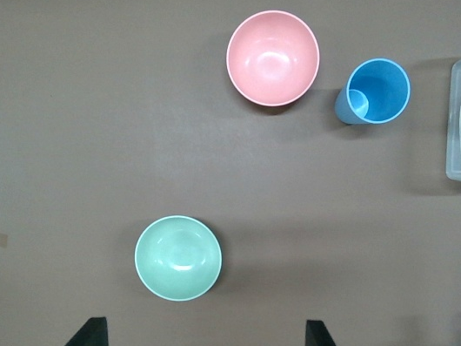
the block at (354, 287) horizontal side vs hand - No block visible
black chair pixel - Not in frame
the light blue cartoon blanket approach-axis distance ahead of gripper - Not in frame
